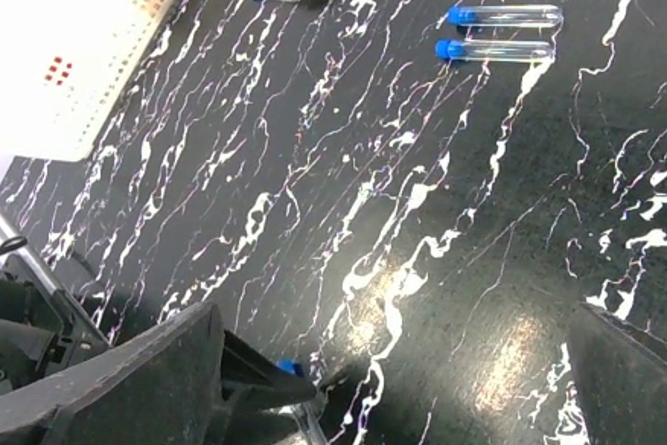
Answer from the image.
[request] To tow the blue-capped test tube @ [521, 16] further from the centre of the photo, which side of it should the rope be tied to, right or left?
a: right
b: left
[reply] a
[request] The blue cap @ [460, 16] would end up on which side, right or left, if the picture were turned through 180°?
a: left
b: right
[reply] a
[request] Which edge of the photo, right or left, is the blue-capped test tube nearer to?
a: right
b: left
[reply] a
